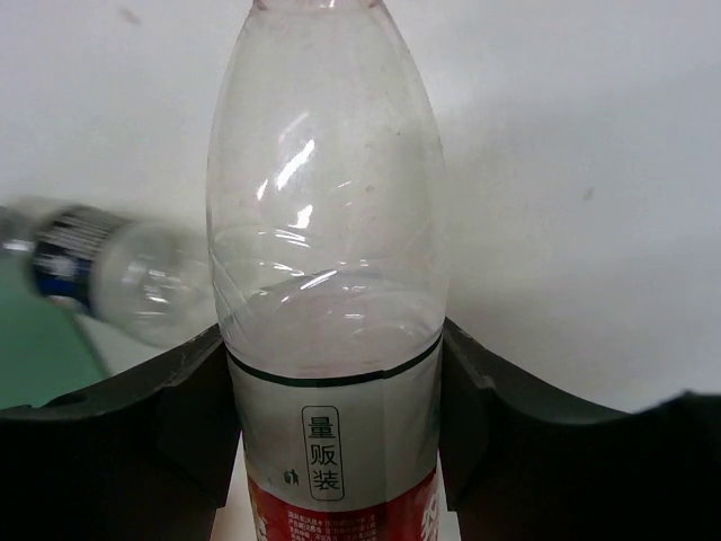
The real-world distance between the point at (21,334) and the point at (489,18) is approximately 29.4 cm.
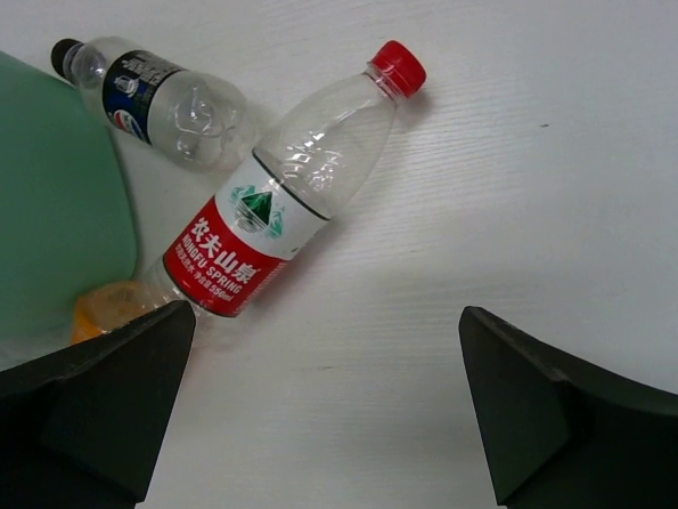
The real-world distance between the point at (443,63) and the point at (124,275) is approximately 26.5 cm.
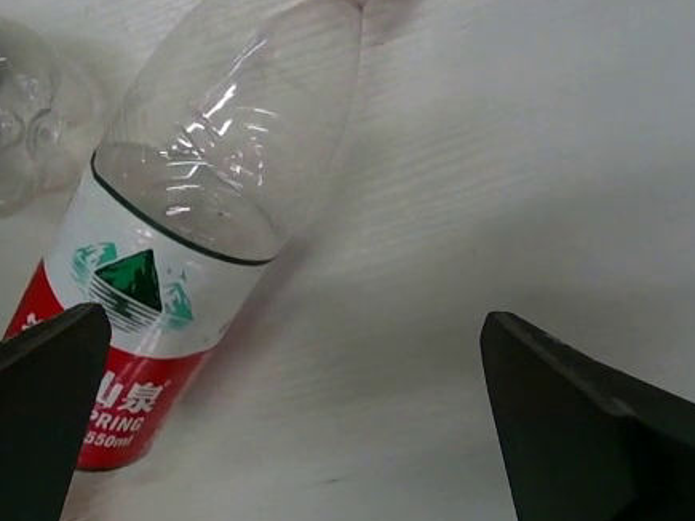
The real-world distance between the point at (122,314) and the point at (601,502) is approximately 13.3 cm.
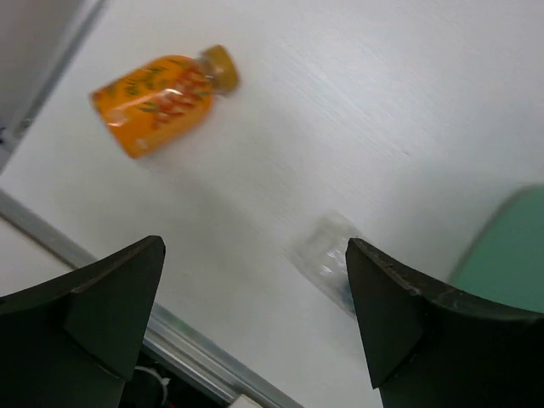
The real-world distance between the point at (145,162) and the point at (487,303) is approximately 31.7 cm.
